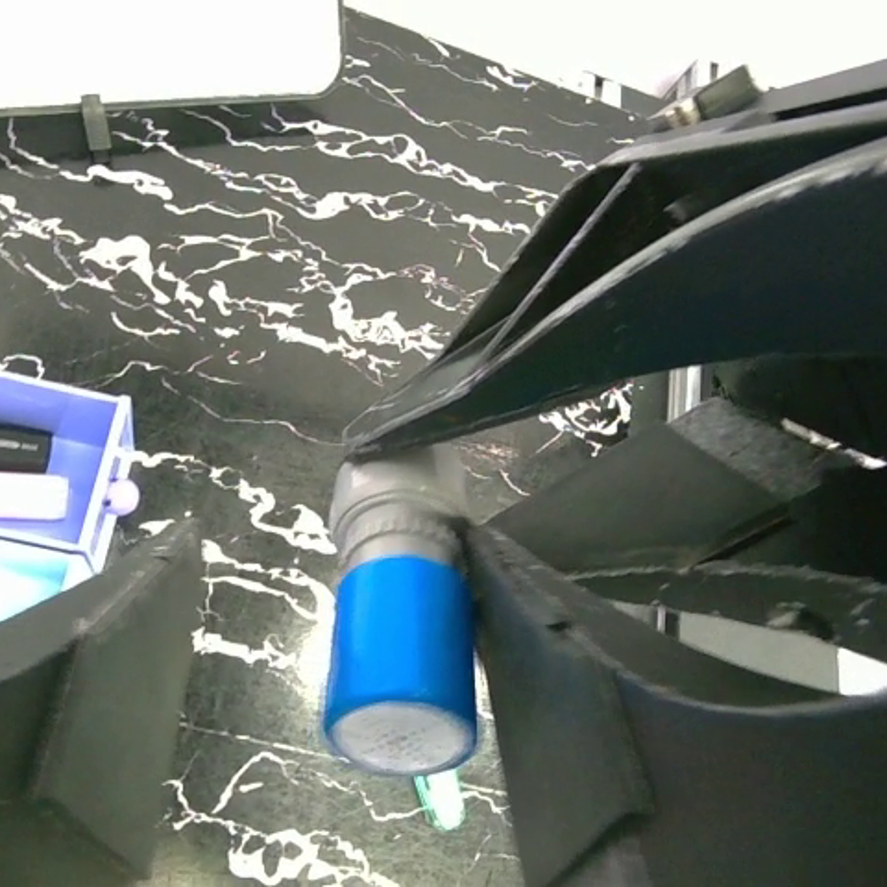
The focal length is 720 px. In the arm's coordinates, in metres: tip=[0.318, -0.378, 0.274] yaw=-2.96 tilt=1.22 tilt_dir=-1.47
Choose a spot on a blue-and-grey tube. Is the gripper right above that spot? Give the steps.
Blue-and-grey tube: pixel (398, 647)
Where the gripper would land: (335, 543)
Gap right in the image: about 0.005 m
Gap up in the image: about -0.022 m
Image right, in the arm's axes = (cos(yaw), sin(yaw)) = (cos(-2.96), sin(-2.96)) = (-0.984, -0.181)
Image up, in the arm's axes = (-sin(yaw), cos(yaw)) = (0.181, -0.984)
Move = gap right * image right + gap up * image up = 0.005 * (-0.984, -0.181) + (-0.022) * (0.181, -0.984) = (-0.009, 0.021) m
Goal = tip + move = (0.318, -0.378) + (-0.009, 0.021) = (0.309, -0.357) m
Distance to move = sqrt((-0.009)^2 + 0.021^2) = 0.023 m
Lined up (within 0.02 m)? 0.023 >= 0.02, so no
